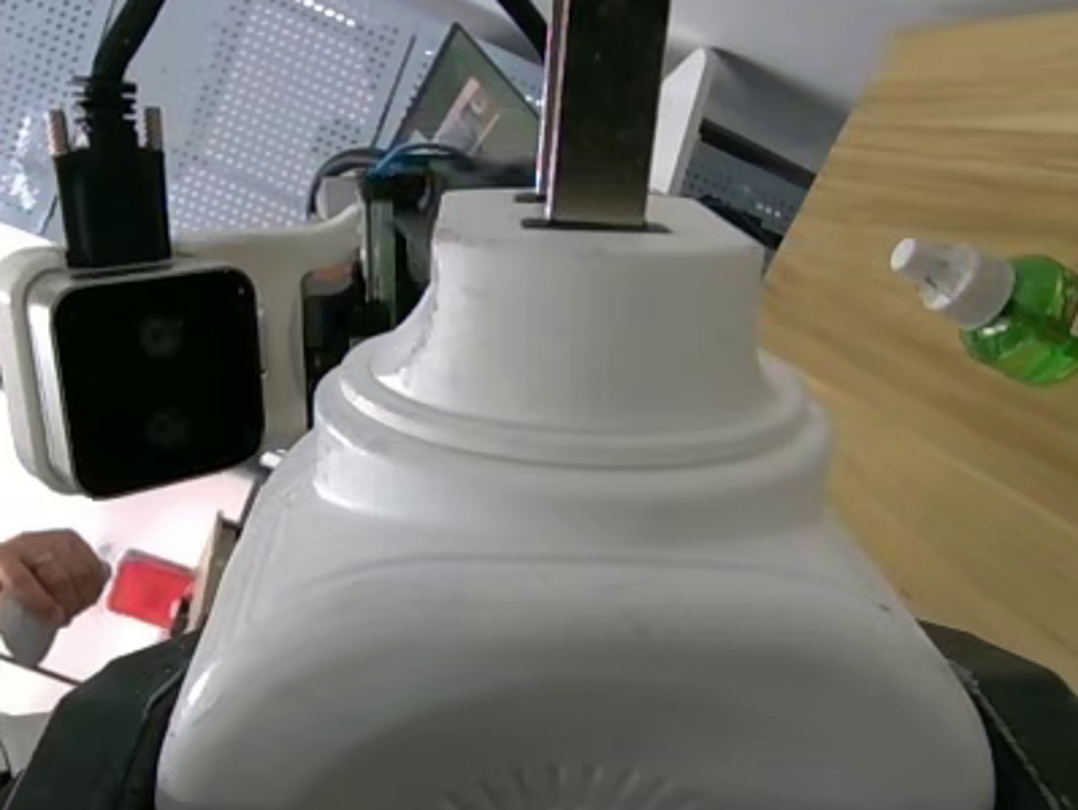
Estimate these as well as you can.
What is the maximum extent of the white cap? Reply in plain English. Tip to tip, the white cap measures about 4.7 cm.
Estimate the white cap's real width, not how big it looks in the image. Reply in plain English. The white cap is approximately 2.5 cm in width.
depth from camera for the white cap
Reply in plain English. The distance from the camera to the white cap is 40.2 cm.
